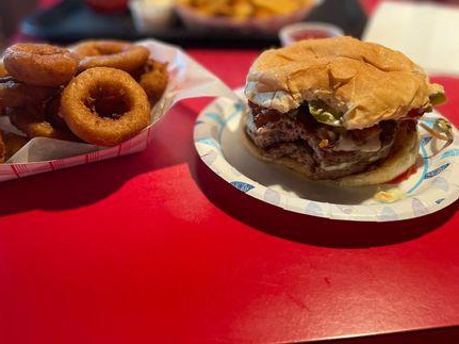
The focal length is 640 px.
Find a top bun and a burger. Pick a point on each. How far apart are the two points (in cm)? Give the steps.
Top bun: pixel (340, 81), depth ≈ 36.8 cm
Burger: pixel (338, 109), depth ≈ 36.7 cm
Offset across the image ≈ 1.6 cm
Depth offset = 36.8 − 36.7 = 0.1 cm
Total distance = √(offset across the image² + depth offset²) = √(1.6² + 0.1²) = 1.6 cm
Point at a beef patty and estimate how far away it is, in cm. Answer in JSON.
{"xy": [318, 141], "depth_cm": 37.7}
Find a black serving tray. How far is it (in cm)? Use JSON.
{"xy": [123, 26], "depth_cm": 68.7}
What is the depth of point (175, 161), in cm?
42.9
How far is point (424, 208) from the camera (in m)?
0.347
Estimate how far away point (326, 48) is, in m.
0.402
